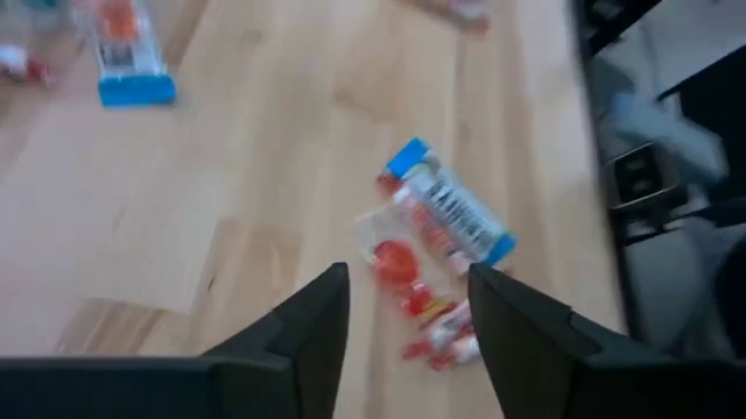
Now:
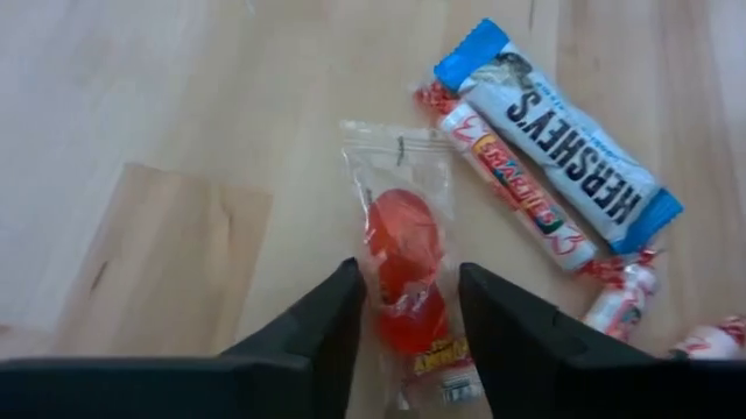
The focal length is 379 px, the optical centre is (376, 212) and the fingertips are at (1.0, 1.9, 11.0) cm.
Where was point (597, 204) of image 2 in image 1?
[473, 241]
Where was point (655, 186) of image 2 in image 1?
[502, 231]
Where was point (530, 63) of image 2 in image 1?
[440, 160]
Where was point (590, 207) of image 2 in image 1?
[470, 243]
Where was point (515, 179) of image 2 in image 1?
[432, 229]
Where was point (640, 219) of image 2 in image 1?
[495, 249]
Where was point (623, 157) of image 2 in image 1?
[485, 215]
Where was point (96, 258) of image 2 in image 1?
[208, 273]
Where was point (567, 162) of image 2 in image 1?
[458, 218]
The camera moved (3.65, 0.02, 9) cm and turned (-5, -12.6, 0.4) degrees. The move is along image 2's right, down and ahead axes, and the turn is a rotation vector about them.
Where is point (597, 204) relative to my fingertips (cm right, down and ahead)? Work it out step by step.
Same point in image 1: (473, 241)
Lens distortion: small
Without the rotation = (473, 241) rotated by (5, 12.6, -0.4) degrees = (568, 208)
Shift in x = 568 - 597 = -29 px
Pixels from centre = 568 - 376 = 192 px
Depth = (focal length * move right - pixels from centre * move ahead) / shift = (379 * 3.65 - 192 * 9) / (-29) = (1383.35 - 1728) / (-29) = -344.65 / (-29) = 11.9 cm
Right of the camera = (x - centre x) * depth / focal length = (597 - 376) * 11.9 / 379 = 6.9 cm
Down from the camera = (y - centre y) * depth / focal length = (204 - 212) * 11.9 / 379 = -0.3 cm
Offset = (right, down, depth) - fingertips = (6.9, -0.3, 11.9) - (1.0, 1.9, 11.0) = (5.9, -2.2, 0.9) cm
Between the fingers? no
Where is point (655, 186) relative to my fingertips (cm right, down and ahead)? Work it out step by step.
Same point in image 1: (502, 231)
Lens distortion: small
Without the rotation = (502, 231) rotated by (5, 12.6, -0.4) degrees = (604, 197)
Shift in x = 604 - 655 = -51 px
Pixels from centre = 604 - 376 = 228 px
Depth = (focal length * move right - pixels from centre * move ahead) / shift = (379 * 3.65 - 228 * 9) / (-51) = (1383.35 - 2052) / (-51) = -668.65 / (-51) = 13.1 cm
Right of the camera ~ 9.8 cm
Down from the camera ~ -0.9 cm
Offset = (right, down, depth) - fingertips = (9.8, -0.9, 13.1) - (1.0, 1.9, 11.0) = (8.8, -2.8, 2.1) cm
Between the fingers? no
